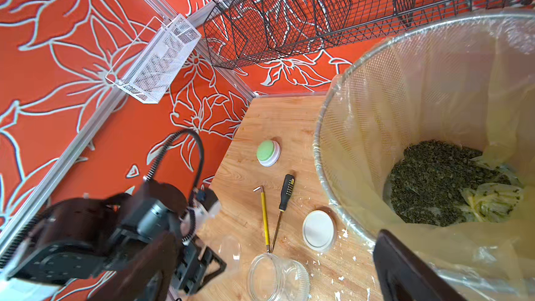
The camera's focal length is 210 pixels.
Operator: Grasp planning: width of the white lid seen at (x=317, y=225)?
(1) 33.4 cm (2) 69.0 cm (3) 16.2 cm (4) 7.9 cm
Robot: 4
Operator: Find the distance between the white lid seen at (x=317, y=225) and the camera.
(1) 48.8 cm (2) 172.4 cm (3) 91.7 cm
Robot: 1
